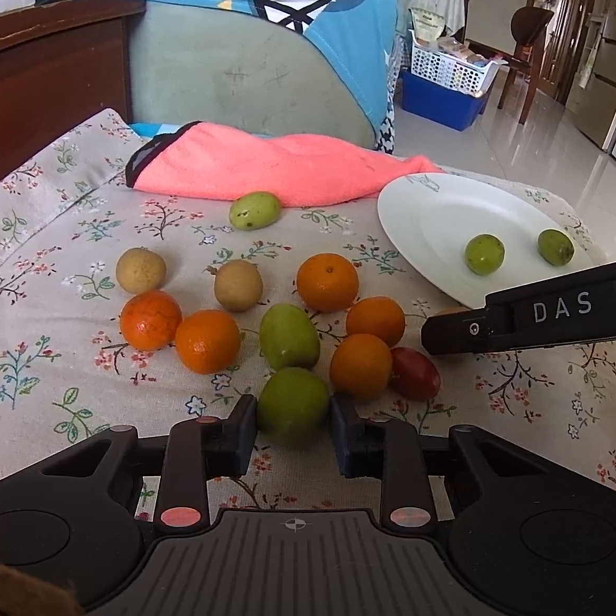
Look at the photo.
Operator: Is a rightward sweep from the image centre the one that risks meeting the red-brown jujube @ <416, 374>?
Robot: yes
Operator: After a quarter turn to the right, which edge would the white plate @ <428, 229> be closer to, the top or bottom?
Robot: bottom
Operator: Would the white plate @ <428, 229> get closer to the centre if the camera's view shifted right?
Robot: yes
Operator: To swap the red-brown jujube @ <416, 374> and the green jujube @ <292, 405>, which way should someone at the camera slide the red-brown jujube @ <416, 374>, right or left?
Robot: left
